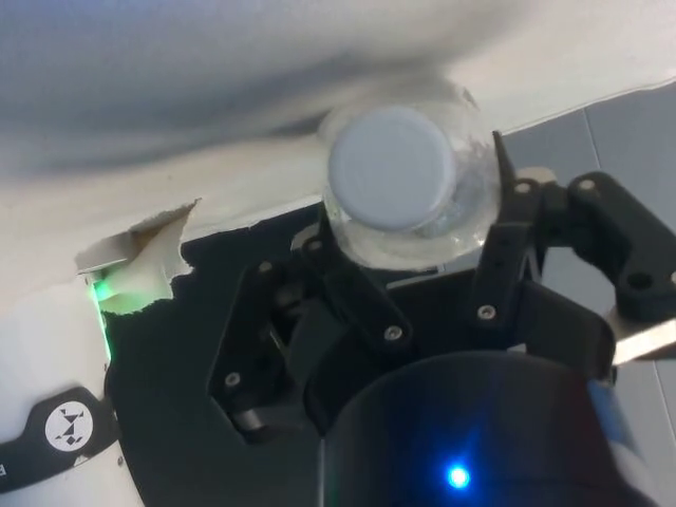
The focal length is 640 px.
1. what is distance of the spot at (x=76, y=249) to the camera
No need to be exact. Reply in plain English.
In this image, the depth of the spot at (x=76, y=249) is roughly 16 in.
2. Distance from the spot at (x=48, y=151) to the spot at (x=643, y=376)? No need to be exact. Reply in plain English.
The 3D distance between the spot at (x=643, y=376) and the spot at (x=48, y=151) comes to 49 in.
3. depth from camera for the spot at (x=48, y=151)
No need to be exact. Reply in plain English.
The z-distance from the camera to the spot at (x=48, y=151) is 6 in.
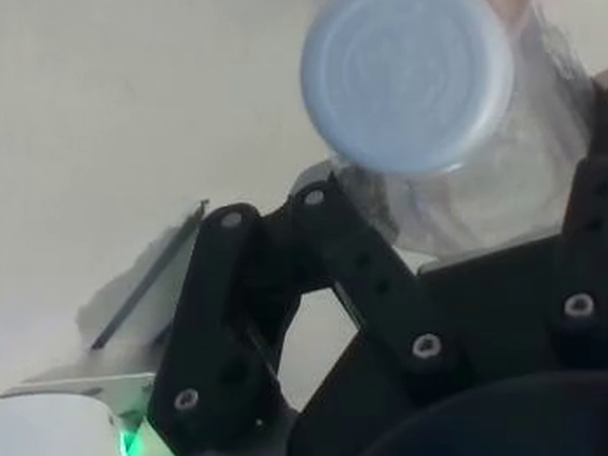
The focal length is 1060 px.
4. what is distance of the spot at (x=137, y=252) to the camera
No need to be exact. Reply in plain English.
In this image, the depth of the spot at (x=137, y=252) is roughly 22 in.
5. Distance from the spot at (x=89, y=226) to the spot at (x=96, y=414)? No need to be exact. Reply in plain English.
The 3D distance between the spot at (x=96, y=414) and the spot at (x=89, y=226) comes to 7 in.
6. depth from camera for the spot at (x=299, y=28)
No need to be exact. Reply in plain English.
The z-distance from the camera to the spot at (x=299, y=28) is 17 in.
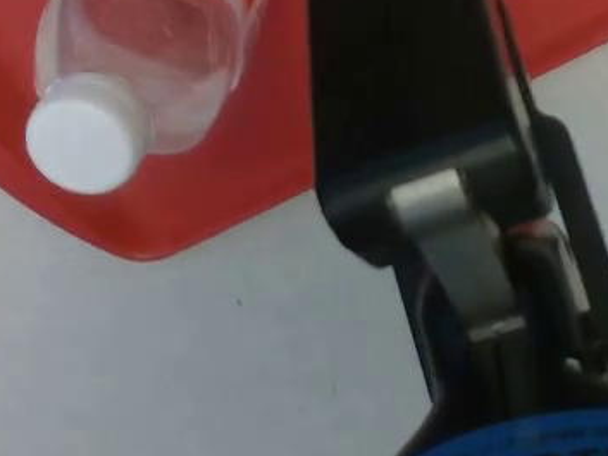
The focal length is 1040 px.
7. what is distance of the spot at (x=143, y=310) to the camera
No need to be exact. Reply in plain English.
In this image, the depth of the spot at (x=143, y=310) is roughly 25 in.
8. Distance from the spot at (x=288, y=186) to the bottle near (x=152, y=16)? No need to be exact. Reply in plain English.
The 3D distance between the bottle near (x=152, y=16) and the spot at (x=288, y=186) comes to 9 in.
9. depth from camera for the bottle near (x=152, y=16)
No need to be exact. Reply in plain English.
The z-distance from the camera to the bottle near (x=152, y=16) is 13 in.
